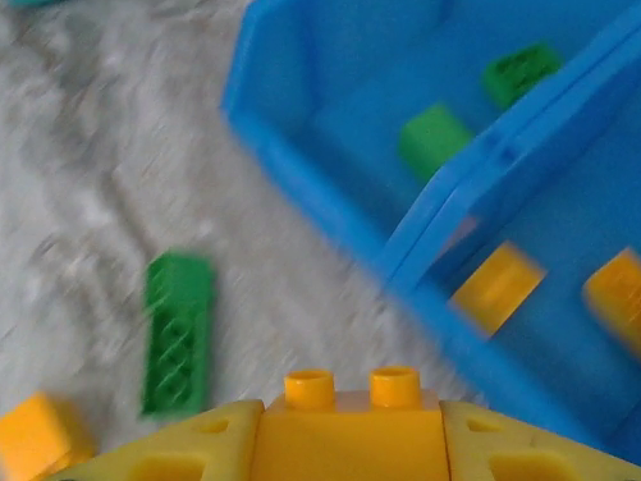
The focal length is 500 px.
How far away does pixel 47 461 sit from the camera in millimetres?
258

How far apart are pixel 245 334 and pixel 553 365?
186 mm

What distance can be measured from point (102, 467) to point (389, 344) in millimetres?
247

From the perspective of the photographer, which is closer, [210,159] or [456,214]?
[456,214]

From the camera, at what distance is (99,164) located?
369 millimetres

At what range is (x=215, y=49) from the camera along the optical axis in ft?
1.34

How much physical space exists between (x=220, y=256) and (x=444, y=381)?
162 mm

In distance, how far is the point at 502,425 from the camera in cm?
7.7

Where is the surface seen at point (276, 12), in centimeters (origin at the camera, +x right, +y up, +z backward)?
(-2.3, 12.4, -27.1)

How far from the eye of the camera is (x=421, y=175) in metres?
0.34

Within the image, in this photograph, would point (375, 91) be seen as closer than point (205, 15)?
Yes

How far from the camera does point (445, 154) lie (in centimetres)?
31.1

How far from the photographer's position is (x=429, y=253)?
23.8 cm

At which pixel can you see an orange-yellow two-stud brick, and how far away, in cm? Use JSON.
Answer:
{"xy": [346, 436], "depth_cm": 7.7}

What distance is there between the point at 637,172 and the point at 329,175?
0.699 feet

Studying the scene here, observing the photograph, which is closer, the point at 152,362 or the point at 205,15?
the point at 152,362

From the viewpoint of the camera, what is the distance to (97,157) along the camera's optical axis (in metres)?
0.37

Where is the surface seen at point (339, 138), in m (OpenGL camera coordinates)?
(0.014, 0.074, -0.361)
